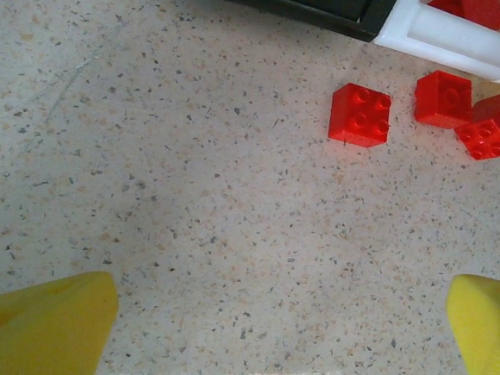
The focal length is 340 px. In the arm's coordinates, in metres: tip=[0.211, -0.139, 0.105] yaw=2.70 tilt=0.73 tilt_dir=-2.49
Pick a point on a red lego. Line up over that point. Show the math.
Red lego: pixel (359, 121)
Spot straight below the gripper: (213, 256)
Gap right in the image ≈ 0.077 m
Gap up in the image ≈ 0.077 m
Image right, in the arm's axes = (cos(yaw), sin(yaw)) = (cos(2.70), sin(2.70)) = (-0.904, 0.427)
Image up, in the arm's axes = (-sin(yaw), cos(yaw)) = (-0.427, -0.904)
Move = gap right * image right + gap up * image up = 0.077 * (-0.904, 0.427) + 0.077 * (-0.427, -0.904) = (-0.102, -0.037) m
Goal = tip + move = (0.211, -0.139) + (-0.102, -0.037) = (0.109, -0.176) m
Distance to move = sqrt((-0.102)^2 + (-0.037)^2) = 0.109 m
Lined up to begin with (within 0.02 m)? 0.109 >= 0.02, so no
